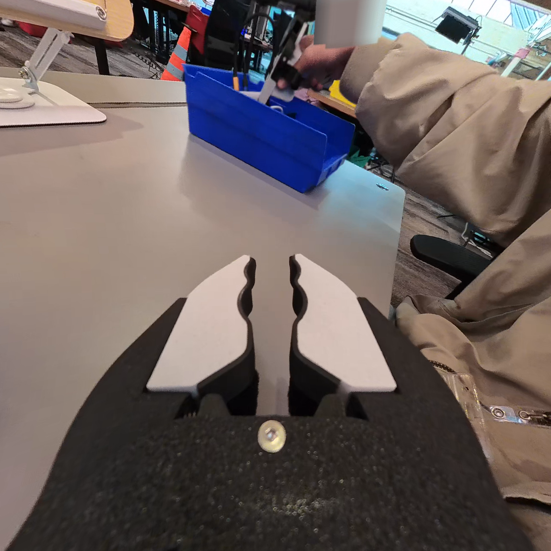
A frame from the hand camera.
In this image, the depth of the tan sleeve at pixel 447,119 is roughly 13.0 inches.
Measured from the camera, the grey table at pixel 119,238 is 9.0 inches away.
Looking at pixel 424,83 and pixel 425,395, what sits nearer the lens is pixel 425,395.
